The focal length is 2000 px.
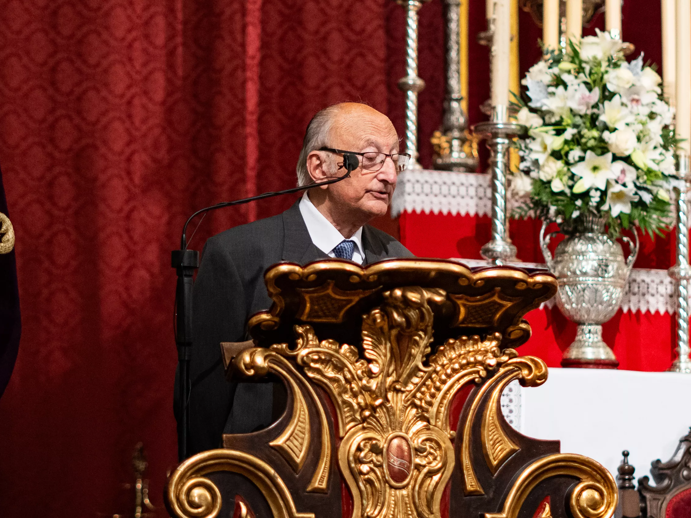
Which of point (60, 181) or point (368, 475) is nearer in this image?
point (368, 475)

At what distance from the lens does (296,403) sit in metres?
2.81

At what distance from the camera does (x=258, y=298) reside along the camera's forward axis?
395 centimetres

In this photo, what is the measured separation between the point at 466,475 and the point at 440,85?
4.48 m

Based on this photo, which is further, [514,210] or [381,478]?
[514,210]

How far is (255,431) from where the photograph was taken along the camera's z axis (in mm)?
2785

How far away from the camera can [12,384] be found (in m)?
5.71

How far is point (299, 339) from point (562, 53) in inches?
106

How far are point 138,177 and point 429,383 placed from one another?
3.22 m

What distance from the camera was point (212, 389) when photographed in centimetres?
385

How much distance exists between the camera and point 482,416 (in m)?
2.98

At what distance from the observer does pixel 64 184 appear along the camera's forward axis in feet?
19.4

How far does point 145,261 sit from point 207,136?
0.49m

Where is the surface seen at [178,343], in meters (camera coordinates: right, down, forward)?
(-0.29, 0.15, 3.44)

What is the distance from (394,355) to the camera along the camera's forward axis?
289 centimetres

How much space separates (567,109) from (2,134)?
5.60 feet

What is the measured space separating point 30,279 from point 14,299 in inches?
30.4

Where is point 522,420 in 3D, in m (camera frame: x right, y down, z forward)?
(0.42, 0.39, 4.79)

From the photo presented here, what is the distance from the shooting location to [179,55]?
621cm

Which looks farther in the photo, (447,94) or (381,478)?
(447,94)

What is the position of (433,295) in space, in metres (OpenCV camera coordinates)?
(0.12, 0.05, 2.76)
